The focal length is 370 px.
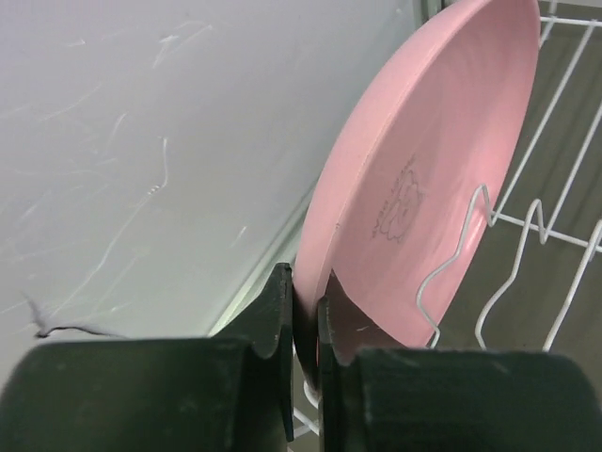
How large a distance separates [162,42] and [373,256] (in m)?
0.18

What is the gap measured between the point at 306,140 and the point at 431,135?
0.22 meters

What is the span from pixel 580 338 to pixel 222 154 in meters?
0.29

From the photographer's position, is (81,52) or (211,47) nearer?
(81,52)

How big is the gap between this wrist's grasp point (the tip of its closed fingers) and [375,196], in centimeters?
4.4

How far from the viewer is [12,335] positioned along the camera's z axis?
24.1 centimetres

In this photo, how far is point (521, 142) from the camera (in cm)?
29.8

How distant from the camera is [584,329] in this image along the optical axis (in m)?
0.23

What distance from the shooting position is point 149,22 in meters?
0.22

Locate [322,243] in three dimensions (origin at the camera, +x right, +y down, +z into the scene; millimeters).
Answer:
(5, 5, 103)

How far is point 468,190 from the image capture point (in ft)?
0.73

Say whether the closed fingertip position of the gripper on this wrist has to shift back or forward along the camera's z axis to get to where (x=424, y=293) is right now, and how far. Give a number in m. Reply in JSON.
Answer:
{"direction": "forward", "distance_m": 0.081}

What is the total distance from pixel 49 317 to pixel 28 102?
14.8 cm

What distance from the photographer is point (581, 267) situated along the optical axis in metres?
0.24

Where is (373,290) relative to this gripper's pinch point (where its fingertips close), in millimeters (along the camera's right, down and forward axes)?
(34, 14, 41)

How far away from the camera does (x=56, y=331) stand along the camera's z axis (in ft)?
0.86

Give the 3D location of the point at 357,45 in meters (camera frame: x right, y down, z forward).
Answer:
(0.053, -0.182, 0.369)

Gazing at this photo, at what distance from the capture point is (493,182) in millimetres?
229

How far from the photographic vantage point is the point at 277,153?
353 mm

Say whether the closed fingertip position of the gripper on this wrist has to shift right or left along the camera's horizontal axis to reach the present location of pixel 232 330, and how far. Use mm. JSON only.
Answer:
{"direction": "left", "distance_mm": 17}

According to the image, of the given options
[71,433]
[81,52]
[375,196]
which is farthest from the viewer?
[81,52]

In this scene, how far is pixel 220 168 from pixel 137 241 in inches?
3.46

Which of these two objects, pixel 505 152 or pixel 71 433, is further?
pixel 505 152

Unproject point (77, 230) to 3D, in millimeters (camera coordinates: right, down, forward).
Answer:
(-152, 2, 242)

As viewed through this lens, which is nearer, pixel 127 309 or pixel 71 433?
pixel 71 433

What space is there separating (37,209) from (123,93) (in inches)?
3.42

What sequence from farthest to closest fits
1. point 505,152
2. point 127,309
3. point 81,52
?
point 127,309, point 505,152, point 81,52
